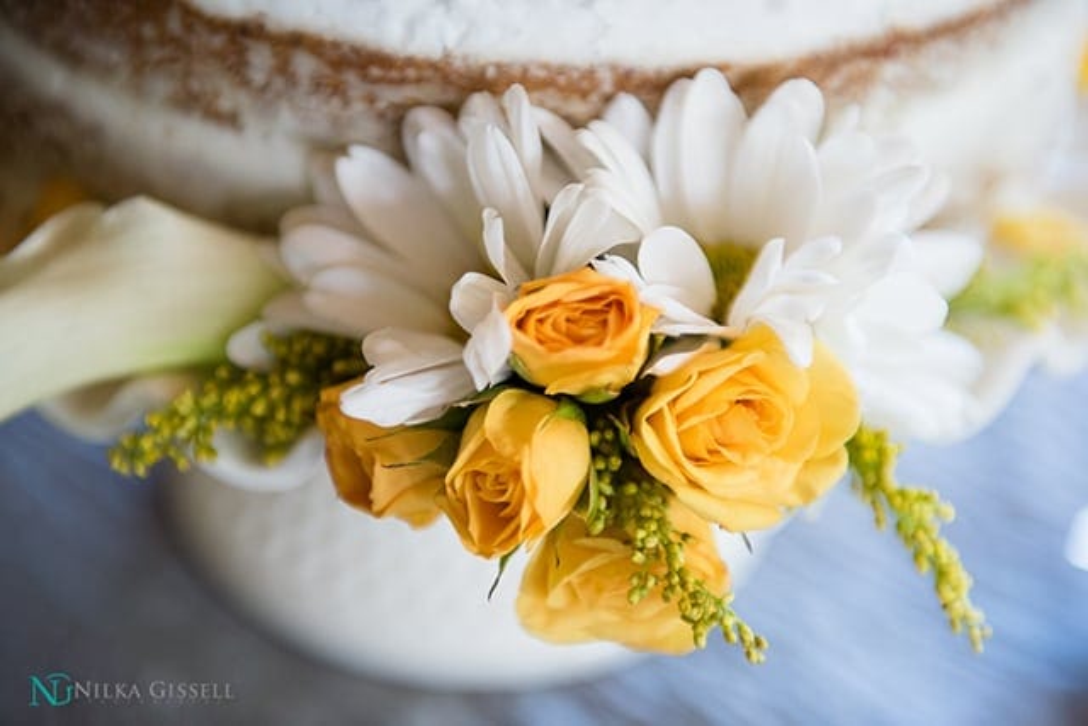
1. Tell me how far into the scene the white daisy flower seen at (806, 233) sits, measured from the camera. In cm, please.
About 33.4 cm.
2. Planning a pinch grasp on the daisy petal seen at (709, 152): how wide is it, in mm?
About 10 mm.
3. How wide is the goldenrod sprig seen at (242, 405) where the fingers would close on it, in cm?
About 2.1 cm.
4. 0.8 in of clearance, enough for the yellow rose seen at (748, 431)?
No.
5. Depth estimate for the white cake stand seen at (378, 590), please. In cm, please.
About 40.4 cm.
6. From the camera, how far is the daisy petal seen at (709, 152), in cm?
About 34.2 cm.
